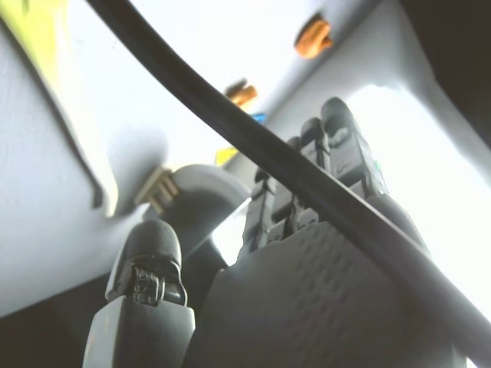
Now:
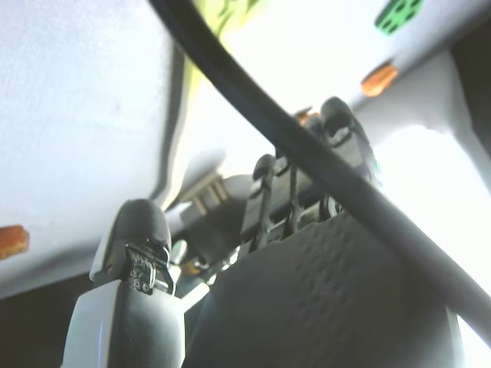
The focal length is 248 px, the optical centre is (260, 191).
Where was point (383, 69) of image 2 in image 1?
[314, 24]
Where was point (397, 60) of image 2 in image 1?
[329, 12]
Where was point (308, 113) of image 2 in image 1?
[244, 88]
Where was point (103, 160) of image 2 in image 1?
[1, 170]
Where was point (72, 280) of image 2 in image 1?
[58, 298]
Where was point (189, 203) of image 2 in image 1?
[148, 204]
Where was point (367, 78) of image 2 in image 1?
[298, 38]
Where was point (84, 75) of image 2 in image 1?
out of view
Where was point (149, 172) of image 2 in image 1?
[72, 176]
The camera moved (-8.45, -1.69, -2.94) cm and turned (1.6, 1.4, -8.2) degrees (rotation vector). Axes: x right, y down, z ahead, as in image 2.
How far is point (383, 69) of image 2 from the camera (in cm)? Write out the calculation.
Match in image 1: (314, 24)
Lens distortion: small
Without the rotation = (314, 24) rotated by (-1.6, -1.4, 8.2) degrees = (329, 44)
Disparity in x = 329 - 383 = -54 px
Pixels from centre = 329 - 260 = 69 px
Depth = (focal length × move right - pixels from centre × move ahead) / disparity = (248 × (-8.45) - 69 × (-2.94)) / (-54) = (-2095.6 - (-202.86)) / (-54) = -1892.74 / (-54) = 35.1 cm
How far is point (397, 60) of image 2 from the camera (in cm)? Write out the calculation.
Match in image 1: (329, 12)
Lens distortion: small
Without the rotation = (329, 12) rotated by (-1.6, -1.4, 8.2) degrees = (345, 34)
Disparity in x = 345 - 397 = -52 px
Pixels from centre = 345 - 260 = 85 px
Depth = (focal length × move right - pixels from centre × move ahead) / disparity = (248 × (-8.45) - 85 × (-2.94)) / (-52) = (-2095.6 - (-249.9)) / (-52) = -1845.7 / (-52) = 35.5 cm
